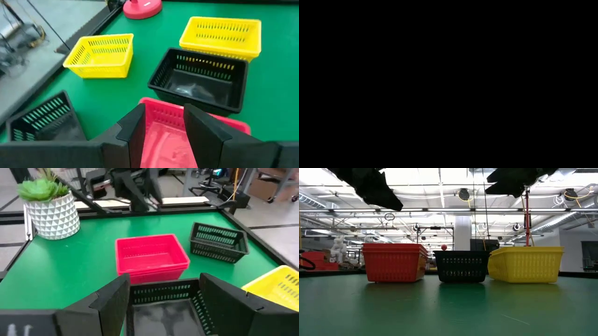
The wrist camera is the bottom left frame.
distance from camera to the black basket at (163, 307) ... 0.31 metres.
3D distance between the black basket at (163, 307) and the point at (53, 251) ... 0.35 metres.
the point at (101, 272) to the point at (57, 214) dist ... 0.22 metres.
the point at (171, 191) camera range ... 3.04 metres.
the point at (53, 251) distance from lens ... 0.43 metres.
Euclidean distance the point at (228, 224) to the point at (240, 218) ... 2.12 metres.
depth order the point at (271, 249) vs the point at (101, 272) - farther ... The point at (271, 249).
